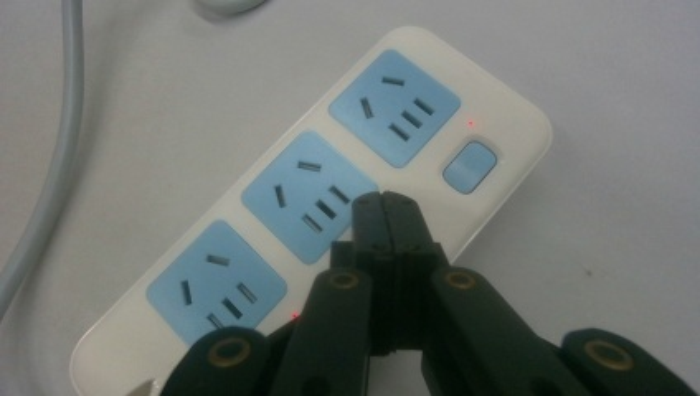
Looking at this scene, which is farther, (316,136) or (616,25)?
(616,25)

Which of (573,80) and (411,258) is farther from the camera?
(573,80)

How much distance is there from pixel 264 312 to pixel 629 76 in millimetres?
174

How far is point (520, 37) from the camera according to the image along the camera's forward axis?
0.159m

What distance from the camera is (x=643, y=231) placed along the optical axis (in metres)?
0.136

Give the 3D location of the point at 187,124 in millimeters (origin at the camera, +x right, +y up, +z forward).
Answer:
(-72, 33, 159)

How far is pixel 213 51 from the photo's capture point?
16.8 centimetres

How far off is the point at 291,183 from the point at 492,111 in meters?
0.072

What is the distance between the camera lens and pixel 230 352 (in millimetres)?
56

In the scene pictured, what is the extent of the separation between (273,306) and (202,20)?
143 mm

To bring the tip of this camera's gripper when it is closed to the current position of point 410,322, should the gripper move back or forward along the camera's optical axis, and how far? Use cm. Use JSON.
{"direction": "back", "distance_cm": 3.3}

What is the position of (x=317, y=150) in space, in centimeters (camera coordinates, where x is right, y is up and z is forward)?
(-1.1, 1.6, 12.1)

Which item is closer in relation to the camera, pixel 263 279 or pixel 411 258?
pixel 411 258

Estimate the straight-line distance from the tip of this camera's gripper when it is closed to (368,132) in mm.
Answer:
30

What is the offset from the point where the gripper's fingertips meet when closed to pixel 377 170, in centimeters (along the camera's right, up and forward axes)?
(0.0, 1.5, 0.5)

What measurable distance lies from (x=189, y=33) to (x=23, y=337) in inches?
5.77

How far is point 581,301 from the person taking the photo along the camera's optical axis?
131 mm

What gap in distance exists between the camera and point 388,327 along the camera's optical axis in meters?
0.079

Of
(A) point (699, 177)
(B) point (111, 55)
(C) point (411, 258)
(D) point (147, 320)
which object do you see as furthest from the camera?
(B) point (111, 55)

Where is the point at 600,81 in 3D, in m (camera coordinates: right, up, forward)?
(0.107, 0.050, 0.152)

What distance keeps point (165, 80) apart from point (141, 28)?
0.033 m

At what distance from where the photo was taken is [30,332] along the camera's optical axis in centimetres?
14.1

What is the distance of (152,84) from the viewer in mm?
165

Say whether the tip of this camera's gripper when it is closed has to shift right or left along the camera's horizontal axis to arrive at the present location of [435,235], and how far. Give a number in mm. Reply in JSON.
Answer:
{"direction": "right", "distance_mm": 18}

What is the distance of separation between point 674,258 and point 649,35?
9.7 cm

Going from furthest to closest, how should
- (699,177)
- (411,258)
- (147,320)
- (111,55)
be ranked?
(111,55) → (699,177) → (147,320) → (411,258)

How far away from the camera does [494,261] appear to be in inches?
5.37
